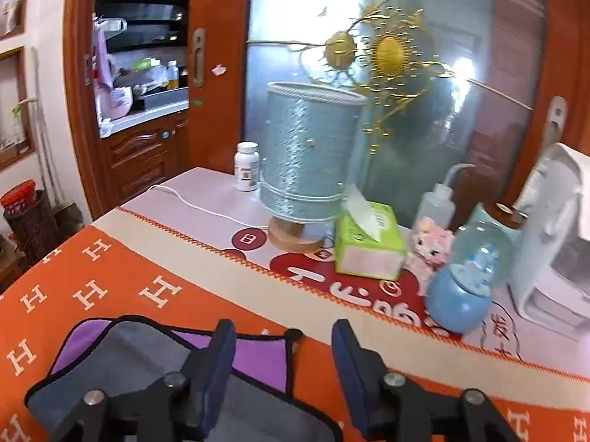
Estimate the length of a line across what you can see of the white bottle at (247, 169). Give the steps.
Real size ≈ 10.8 cm
Edge pixels: (247, 141), (247, 191)
Size in the image = 191 - 141 = 50 px
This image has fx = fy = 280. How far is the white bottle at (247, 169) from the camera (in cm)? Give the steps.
Depth = focal length * real size / size in the image = 280 * 10.8 / 50 = 60.5 cm
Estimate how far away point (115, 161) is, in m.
1.15
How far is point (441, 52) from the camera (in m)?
0.35
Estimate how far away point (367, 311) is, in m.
0.36
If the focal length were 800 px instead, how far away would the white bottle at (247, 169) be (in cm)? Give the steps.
Depth = focal length * real size / size in the image = 800 * 10.8 / 50 = 172.8 cm
